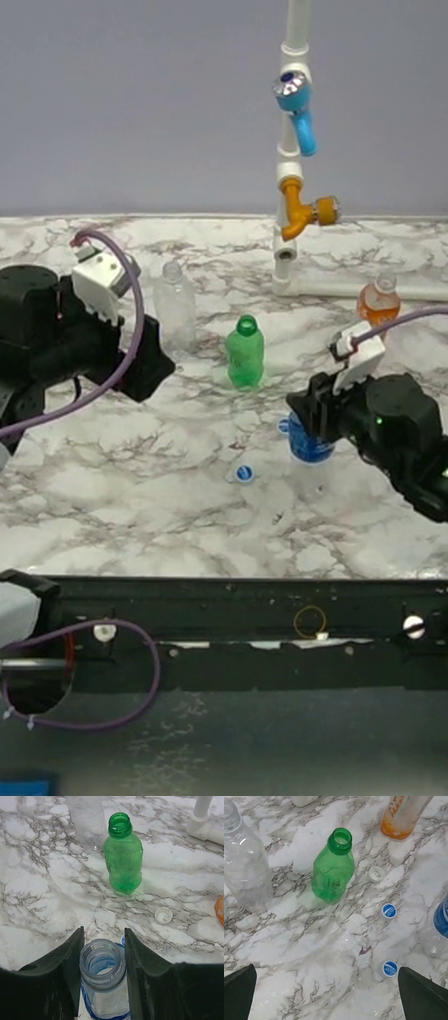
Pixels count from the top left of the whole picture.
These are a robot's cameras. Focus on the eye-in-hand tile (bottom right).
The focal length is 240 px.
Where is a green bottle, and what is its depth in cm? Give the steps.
Position in the image: (332, 868)
Opposite edges: (318, 856), (352, 874)
Span in the image = √((352 - 318)² + (874 - 856)²) = 38 px
Real span ≈ 5.6 cm
Distance from the camera = focal length × real span / span in the image = 240 × 5.6 / 38 = 35.4 cm
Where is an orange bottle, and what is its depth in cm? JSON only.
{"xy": [403, 816], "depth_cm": 42.1}
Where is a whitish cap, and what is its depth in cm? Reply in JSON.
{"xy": [376, 872], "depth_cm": 46.6}
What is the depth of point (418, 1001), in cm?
11.3
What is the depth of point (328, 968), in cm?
41.3
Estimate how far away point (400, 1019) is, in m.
0.413
